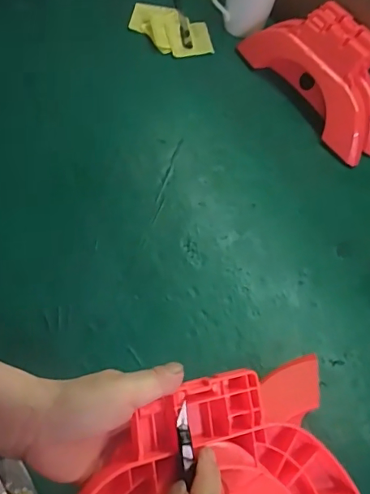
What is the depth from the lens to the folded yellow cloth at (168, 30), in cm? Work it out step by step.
Opposite edges: (131, 15), (214, 52)
True span across the view ~ 13.7 cm
Span in pixels = sqrt((214 - 131)**2 + (52 - 15)**2) = 91 px
Focal length ~ 470 px
Distance from the camera = focal length * true span / span in pixels = 470 * 13.7 / 91 = 70.8 cm
